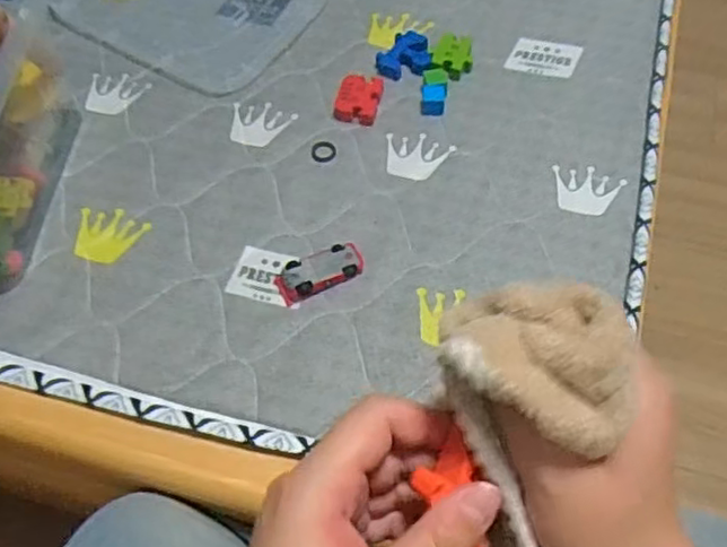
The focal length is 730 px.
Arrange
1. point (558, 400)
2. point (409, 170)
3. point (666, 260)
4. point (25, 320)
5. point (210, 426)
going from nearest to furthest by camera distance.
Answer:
point (558, 400)
point (210, 426)
point (25, 320)
point (409, 170)
point (666, 260)

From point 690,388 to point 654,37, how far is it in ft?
1.754

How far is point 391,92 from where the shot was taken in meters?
0.721

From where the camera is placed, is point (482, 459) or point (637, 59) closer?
point (482, 459)

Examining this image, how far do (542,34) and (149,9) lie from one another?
0.416m

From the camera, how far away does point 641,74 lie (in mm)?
710

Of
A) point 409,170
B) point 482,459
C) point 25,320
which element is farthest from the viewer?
point 409,170

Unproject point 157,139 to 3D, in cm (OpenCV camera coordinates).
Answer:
(-19.8, -12.9, 70.2)

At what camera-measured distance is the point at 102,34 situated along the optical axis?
30.14 inches

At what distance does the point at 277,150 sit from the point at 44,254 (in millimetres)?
227

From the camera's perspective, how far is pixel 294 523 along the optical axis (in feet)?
0.779

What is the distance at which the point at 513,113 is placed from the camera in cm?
70.1

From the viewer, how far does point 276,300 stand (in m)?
0.607

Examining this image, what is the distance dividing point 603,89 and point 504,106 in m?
0.099

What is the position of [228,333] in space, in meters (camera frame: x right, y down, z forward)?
(-0.110, 0.049, 0.596)

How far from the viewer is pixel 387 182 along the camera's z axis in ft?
2.187

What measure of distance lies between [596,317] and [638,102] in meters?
0.535

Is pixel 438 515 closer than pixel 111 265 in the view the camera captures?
Yes

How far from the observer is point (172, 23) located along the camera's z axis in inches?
30.38

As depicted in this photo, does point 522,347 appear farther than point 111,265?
No

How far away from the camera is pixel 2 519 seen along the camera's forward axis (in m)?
1.000

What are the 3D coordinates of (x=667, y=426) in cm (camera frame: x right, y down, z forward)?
(10.0, 5.0, 24.0)

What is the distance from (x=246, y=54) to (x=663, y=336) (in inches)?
28.14
